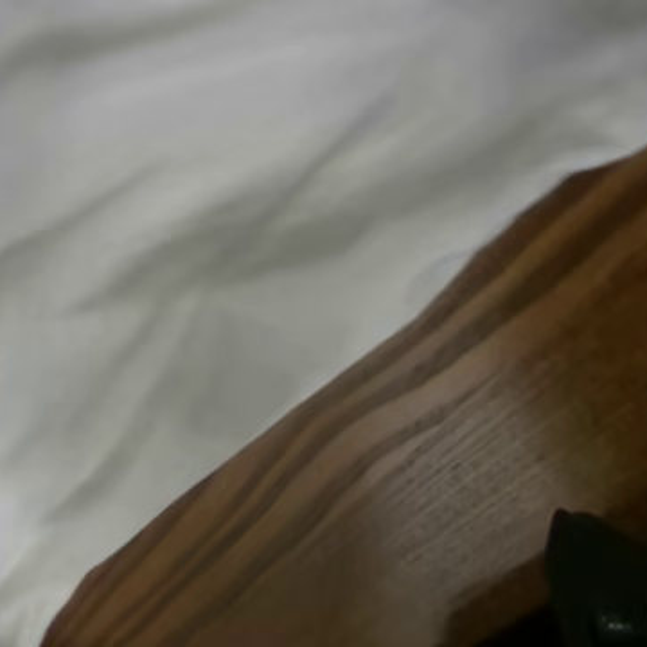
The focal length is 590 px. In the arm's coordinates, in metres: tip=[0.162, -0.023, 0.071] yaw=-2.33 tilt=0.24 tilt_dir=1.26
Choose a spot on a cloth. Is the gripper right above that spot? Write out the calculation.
Cloth: pixel (88, 212)
Going straight down, the gripper lands at: (345, 297)
Offset right in the image ~ -0.077 m
Offset up in the image ~ 0.020 m
Image right, in the arm's axes = (cos(yaw), sin(yaw)) = (cos(-2.33), sin(-2.33)) = (-0.688, -0.725)
Image up, in the arm's axes = (-sin(yaw), cos(yaw)) = (0.725, -0.688)
Move = offset right * image right + offset up * image up = -0.077 * (-0.688, -0.725) + 0.020 * (0.725, -0.688) = (0.067, 0.042) m
New position = tip + move = (0.162, -0.023) + (0.067, 0.042) = (0.229, 0.019) m
Distance to move = sqrt(0.067**2 + 0.042**2) = 0.079 m
Lined up (within 0.02 m)? 0.079 >= 0.02, so no
